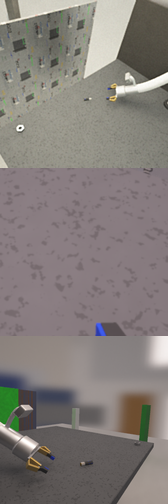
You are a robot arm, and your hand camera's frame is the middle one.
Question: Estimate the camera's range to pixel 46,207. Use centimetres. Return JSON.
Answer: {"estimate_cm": 28.0}

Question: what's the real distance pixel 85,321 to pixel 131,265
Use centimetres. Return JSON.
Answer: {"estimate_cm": 6.0}

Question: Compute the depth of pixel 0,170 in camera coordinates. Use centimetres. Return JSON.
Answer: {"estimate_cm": 30.7}

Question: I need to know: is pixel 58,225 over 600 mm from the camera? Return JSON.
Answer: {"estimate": false}

